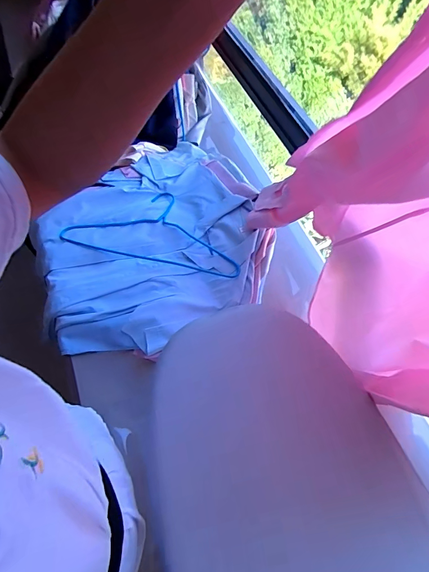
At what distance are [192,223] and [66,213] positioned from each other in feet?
0.994

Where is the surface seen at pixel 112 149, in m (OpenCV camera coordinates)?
(-0.077, -0.103, 0.248)

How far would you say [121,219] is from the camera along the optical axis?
79.6cm

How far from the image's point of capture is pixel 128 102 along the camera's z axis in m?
0.215

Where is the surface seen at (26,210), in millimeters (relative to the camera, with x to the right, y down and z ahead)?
(-151, -60, 264)

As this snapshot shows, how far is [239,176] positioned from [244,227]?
18.5 centimetres

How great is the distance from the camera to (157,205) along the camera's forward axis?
81.7cm

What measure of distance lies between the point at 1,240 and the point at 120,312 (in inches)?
16.80

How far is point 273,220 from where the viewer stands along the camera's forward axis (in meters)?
0.670

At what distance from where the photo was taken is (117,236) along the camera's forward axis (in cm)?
77.5

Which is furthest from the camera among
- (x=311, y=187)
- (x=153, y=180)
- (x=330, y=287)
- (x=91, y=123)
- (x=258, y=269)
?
(x=153, y=180)

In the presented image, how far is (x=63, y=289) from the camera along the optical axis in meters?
0.713

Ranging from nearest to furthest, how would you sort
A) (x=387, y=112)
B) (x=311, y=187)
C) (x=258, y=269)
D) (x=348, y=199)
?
1. (x=387, y=112)
2. (x=348, y=199)
3. (x=311, y=187)
4. (x=258, y=269)

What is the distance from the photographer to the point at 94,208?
79.7 centimetres

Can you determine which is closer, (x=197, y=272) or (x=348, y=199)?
(x=348, y=199)

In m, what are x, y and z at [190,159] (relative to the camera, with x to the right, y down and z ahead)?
(-0.064, -0.337, 0.872)

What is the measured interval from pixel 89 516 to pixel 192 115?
0.933 meters

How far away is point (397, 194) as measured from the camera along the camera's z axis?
37.8cm

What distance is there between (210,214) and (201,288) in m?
0.195

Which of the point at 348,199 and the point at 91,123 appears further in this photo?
the point at 348,199

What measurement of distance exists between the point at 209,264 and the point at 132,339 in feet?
0.753

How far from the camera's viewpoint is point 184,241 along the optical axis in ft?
2.553

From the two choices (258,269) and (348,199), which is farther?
(258,269)
